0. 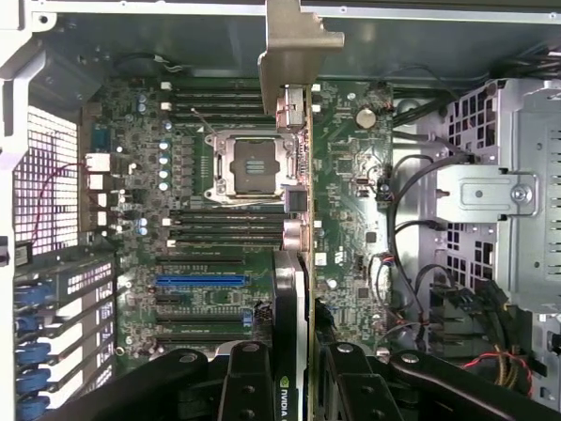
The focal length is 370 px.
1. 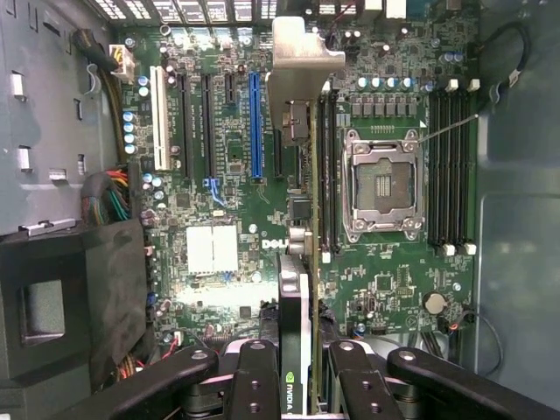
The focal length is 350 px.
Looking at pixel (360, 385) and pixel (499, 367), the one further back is pixel (499, 367).
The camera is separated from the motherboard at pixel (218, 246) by 30.9 cm.
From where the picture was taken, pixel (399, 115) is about 31.0 cm away.
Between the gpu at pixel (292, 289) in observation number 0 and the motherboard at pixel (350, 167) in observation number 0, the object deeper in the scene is the motherboard.
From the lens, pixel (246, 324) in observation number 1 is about 32.2 cm away.
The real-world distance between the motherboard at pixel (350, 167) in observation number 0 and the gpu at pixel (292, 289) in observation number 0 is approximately 27.3 cm.
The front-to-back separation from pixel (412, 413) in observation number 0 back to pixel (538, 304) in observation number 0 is 18.0 cm.
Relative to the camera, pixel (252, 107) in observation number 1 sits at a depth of 30.0 cm.
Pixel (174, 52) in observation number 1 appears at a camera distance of 29.7 cm.
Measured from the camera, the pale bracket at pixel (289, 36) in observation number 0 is 11.8 cm away.
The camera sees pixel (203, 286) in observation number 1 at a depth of 31.6 cm.
